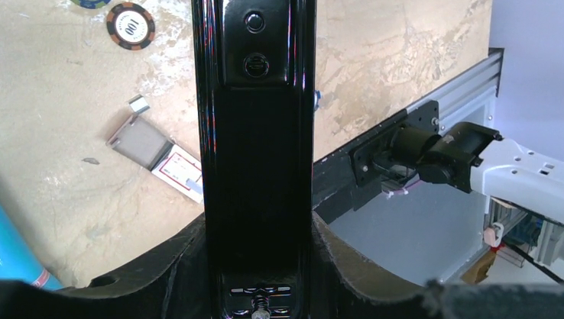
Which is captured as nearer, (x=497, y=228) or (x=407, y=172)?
(x=407, y=172)

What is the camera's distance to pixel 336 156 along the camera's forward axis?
0.49 metres

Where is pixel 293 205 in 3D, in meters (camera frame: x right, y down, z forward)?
(0.004, 0.015, 0.105)

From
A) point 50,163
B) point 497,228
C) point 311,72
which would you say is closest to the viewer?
point 311,72

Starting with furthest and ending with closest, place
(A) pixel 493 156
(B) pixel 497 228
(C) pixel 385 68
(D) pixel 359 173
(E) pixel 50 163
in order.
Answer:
(B) pixel 497 228 > (D) pixel 359 173 > (C) pixel 385 68 > (A) pixel 493 156 > (E) pixel 50 163

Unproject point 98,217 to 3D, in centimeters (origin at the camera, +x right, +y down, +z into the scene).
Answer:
(-18.8, 5.9, 33.4)

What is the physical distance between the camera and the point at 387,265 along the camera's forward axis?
665 millimetres

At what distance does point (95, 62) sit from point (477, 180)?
443mm

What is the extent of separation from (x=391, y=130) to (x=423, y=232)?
297 millimetres

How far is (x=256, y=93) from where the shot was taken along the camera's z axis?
0.307 feet

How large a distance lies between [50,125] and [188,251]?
0.880ft

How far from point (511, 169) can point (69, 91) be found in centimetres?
47.6

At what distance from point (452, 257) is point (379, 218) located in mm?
374

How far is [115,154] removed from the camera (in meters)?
0.32

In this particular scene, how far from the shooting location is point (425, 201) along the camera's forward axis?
0.66 meters

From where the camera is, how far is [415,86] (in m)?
0.54

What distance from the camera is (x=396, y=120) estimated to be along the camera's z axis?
53.0cm

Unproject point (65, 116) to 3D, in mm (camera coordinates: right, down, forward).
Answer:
(-193, -38, 288)

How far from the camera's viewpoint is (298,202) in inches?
4.12

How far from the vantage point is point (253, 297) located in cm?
11.1

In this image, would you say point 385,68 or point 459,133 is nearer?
point 459,133

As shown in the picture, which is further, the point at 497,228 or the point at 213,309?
the point at 497,228

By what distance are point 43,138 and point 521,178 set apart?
19.55 inches
